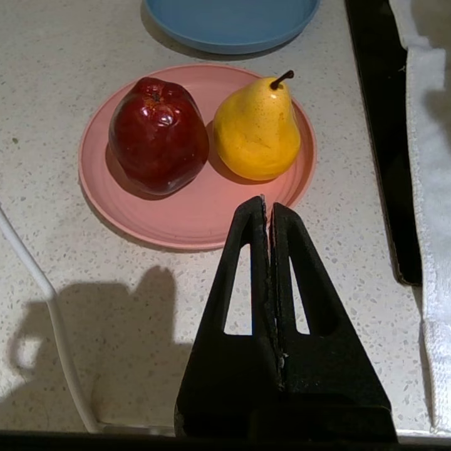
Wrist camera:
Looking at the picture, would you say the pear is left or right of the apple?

right

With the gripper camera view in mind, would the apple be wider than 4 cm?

yes

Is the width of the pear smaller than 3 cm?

no

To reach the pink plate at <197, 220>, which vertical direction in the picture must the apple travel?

down

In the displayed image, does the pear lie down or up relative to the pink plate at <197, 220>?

up

